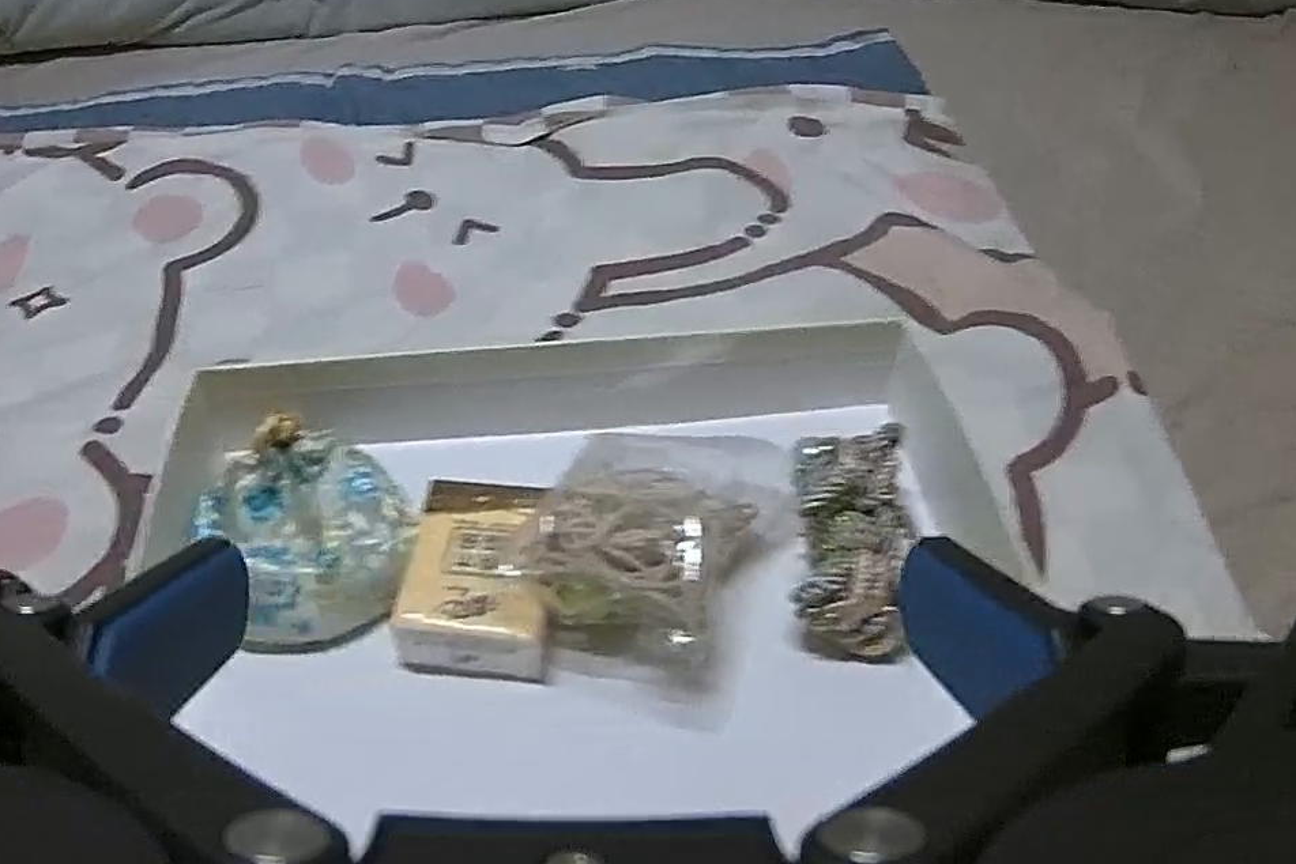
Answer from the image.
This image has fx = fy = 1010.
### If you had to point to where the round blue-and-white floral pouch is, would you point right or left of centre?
left

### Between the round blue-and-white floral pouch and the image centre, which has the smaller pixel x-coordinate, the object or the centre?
the object

